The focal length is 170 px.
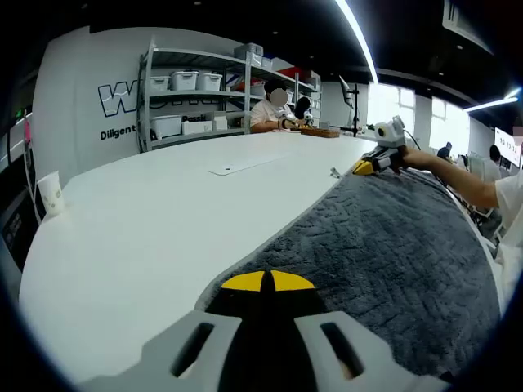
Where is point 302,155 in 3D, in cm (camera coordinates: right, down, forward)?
(12.3, -12.7, 53.5)

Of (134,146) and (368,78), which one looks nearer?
(134,146)

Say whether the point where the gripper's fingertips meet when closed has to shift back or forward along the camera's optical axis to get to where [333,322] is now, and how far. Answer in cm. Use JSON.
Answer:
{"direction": "back", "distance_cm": 7.0}

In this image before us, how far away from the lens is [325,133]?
1233 millimetres

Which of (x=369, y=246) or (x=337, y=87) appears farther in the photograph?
(x=337, y=87)

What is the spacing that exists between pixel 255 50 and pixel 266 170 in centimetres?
294.2

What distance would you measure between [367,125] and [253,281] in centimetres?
457.6

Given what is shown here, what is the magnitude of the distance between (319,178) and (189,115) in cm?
270.3

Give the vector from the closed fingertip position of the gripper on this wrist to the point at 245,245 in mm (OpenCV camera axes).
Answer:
(-16, -3, 34)

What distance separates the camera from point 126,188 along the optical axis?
274 mm

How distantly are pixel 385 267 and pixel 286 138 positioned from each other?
952 mm

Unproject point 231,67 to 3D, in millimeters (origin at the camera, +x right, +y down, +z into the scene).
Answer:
(-556, -2166, 2320)

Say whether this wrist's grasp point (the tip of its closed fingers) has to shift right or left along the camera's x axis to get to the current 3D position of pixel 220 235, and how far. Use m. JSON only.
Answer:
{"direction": "left", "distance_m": 0.043}

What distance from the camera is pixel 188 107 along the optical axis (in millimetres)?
2284

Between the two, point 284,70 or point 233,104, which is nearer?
point 233,104

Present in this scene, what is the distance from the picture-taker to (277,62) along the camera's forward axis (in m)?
3.494

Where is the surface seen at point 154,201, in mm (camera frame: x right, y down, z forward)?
(-174, 10, 233)

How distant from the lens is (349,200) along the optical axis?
0.772 ft

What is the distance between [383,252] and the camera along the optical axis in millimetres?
132

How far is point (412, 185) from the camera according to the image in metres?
0.316

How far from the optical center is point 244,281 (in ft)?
0.316

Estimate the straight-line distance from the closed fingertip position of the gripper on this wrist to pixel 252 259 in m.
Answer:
0.012

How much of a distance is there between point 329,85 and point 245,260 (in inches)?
267.26

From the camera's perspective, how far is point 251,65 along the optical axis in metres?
2.170

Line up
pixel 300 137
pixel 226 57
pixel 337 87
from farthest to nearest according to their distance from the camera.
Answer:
pixel 337 87
pixel 226 57
pixel 300 137

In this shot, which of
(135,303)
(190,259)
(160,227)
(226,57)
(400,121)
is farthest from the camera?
(226,57)

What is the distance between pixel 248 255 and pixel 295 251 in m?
0.041
